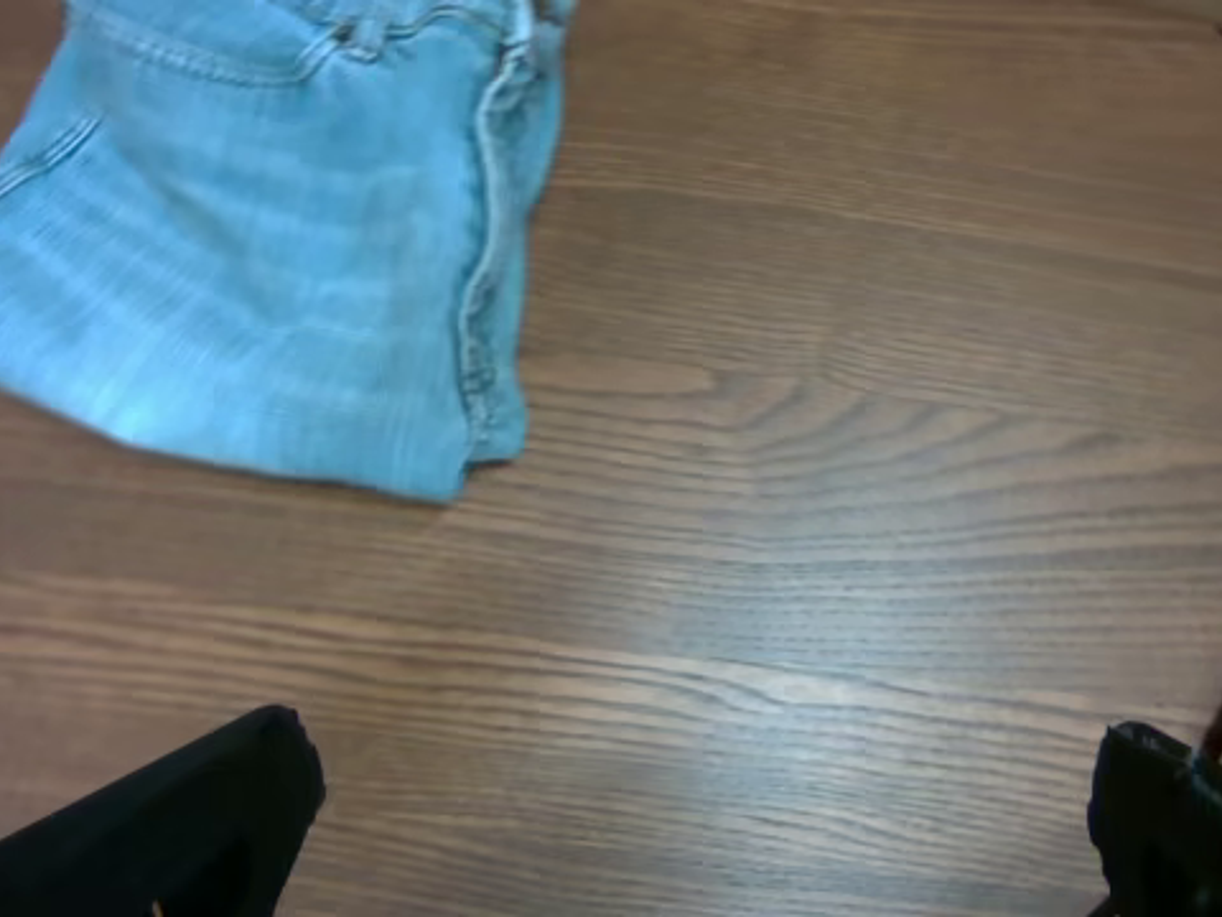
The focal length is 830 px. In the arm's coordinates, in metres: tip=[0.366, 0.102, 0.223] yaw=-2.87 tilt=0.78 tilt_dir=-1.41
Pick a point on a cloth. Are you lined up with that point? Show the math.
Cloth: at (220, 271)
Spot straight below the gripper: (635, 738)
Offset right in the image ≈ -0.172 m
Offset up in the image ≈ 0.172 m
Image right, in the arm's axes = (cos(yaw), sin(yaw)) = (cos(-2.87), sin(-2.87)) = (-0.963, -0.268)
Image up, in the arm's axes = (-sin(yaw), cos(yaw)) = (0.268, -0.963)
Move = offset right × image right + offset up × image up = -0.172 × (-0.963, -0.268) + 0.172 × (0.268, -0.963) = (0.212, -0.120) m
Goal = tip + move = (0.366, 0.102) + (0.212, -0.120) = (0.578, -0.018) m
Length of the move = √(0.212² + (-0.120)²) = 0.244 m
Lined up (within 0.02 m)? 0.244 ≥ 0.02, so no
